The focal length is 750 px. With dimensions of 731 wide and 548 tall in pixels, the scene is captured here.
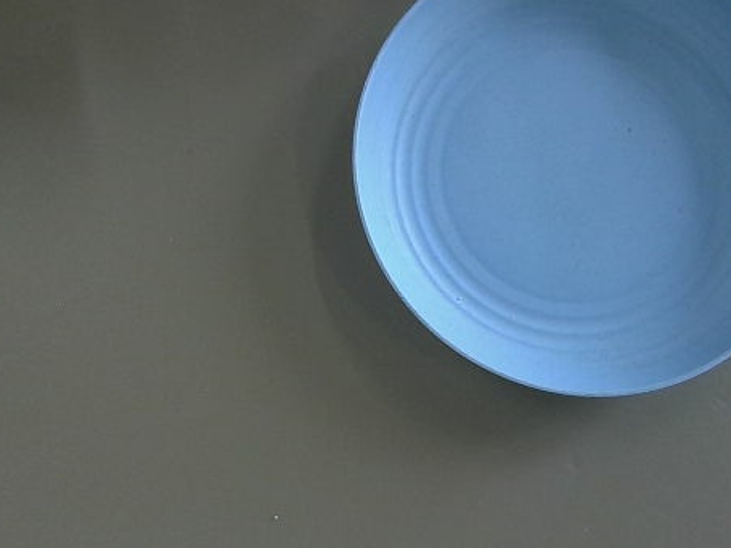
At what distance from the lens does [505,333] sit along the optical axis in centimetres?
36.6

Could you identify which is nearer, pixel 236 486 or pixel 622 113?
pixel 236 486

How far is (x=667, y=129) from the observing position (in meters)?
0.388

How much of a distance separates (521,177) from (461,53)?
7.1cm

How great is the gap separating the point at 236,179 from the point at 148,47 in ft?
0.278

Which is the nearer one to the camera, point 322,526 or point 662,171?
point 322,526

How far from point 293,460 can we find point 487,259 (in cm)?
13.8

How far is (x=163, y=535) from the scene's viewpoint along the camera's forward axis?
0.355 m

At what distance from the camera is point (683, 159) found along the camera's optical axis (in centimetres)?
38.6

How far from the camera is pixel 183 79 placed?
387 mm

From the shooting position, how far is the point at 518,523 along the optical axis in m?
0.359

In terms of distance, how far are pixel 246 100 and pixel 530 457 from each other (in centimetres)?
23.0

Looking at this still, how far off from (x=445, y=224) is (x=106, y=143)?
0.177 metres

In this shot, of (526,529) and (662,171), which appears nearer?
(526,529)

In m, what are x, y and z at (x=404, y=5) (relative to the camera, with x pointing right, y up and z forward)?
(0.020, 0.142, 0.397)

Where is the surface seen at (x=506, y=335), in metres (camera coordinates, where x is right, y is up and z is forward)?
(0.069, -0.030, 0.365)

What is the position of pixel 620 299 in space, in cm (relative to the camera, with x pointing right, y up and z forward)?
(12.8, -1.3, 37.4)

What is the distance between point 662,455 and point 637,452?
13 mm

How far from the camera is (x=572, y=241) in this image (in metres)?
0.378

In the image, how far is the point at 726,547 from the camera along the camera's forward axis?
35.9 centimetres

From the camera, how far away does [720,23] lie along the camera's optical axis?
1.245 feet
